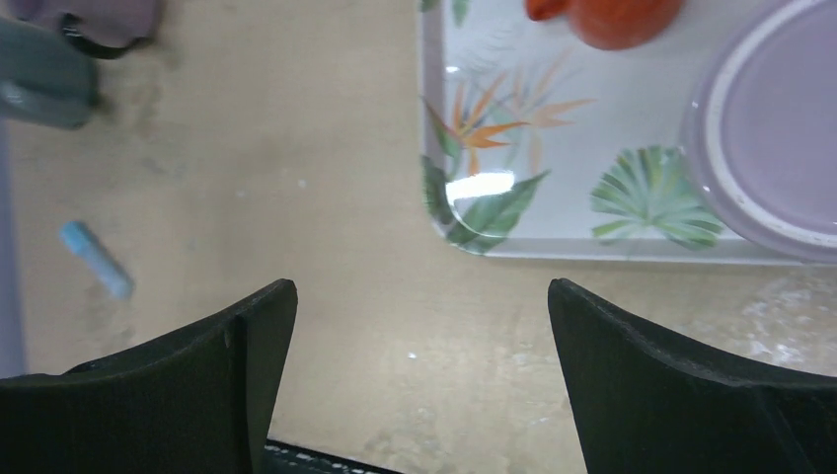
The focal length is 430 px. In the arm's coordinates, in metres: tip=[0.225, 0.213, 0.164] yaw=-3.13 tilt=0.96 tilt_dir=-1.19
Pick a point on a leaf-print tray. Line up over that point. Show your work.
Leaf-print tray: pixel (556, 183)
Where the gripper would land: (527, 260)
Offset right in the picture ≈ 0.019 m
Offset up in the picture ≈ 0.049 m
Picture right, in the arm's axes = (cos(yaw), sin(yaw)) = (cos(-3.13), sin(-3.13)) = (-1.000, -0.012)
Picture up, in the arm's axes = (-sin(yaw), cos(yaw)) = (0.012, -1.000)
Move = offset right × picture right + offset up × picture up = 0.019 × (-1.000, -0.012) + 0.049 × (0.012, -1.000) = (-0.018, -0.049) m
Target = tip + move = (0.225, 0.213) + (-0.018, -0.049) = (0.207, 0.164) m
Distance to move = √((-0.018)² + (-0.049)²) = 0.052 m
Lined up to begin with (within 0.02 m)? 0.052 ≥ 0.02, so no
